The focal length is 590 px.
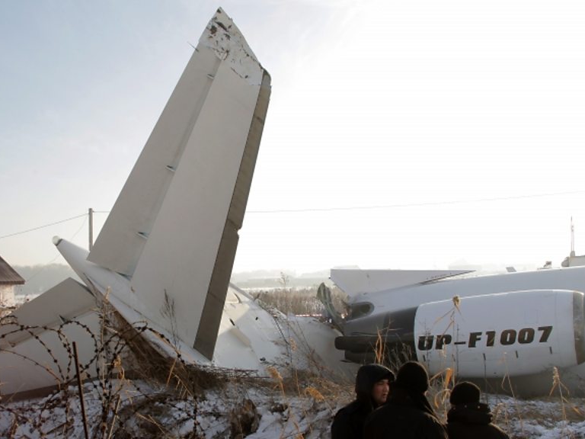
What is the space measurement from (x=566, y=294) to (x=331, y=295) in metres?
4.11

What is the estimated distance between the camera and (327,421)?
488 centimetres

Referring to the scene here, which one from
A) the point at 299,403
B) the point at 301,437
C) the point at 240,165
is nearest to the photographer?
the point at 301,437

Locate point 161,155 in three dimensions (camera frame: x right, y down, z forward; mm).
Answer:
(-1464, -713, 6616)

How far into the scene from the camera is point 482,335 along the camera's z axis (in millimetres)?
6909

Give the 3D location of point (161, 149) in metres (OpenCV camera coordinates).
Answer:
(-1.47, -0.78, 6.62)

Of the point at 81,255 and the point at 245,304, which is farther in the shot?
the point at 245,304

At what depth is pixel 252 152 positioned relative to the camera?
6441 mm

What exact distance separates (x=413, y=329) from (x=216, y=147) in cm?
331

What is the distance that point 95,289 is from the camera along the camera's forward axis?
5.97 meters

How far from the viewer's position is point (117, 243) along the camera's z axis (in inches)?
254

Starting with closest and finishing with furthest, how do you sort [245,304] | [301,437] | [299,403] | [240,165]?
[301,437] < [299,403] < [240,165] < [245,304]

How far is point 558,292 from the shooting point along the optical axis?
6.95 metres

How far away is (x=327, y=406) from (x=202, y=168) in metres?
2.80

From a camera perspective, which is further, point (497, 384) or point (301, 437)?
point (497, 384)

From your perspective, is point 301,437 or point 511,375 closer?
point 301,437

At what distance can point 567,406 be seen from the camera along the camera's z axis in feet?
18.1

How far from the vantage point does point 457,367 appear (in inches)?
272

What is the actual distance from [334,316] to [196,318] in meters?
3.55

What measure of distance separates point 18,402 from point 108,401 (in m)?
4.15

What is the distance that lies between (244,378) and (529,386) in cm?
362

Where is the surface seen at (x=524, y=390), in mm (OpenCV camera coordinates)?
(2842, 2096, 7296)

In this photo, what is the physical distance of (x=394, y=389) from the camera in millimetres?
2901
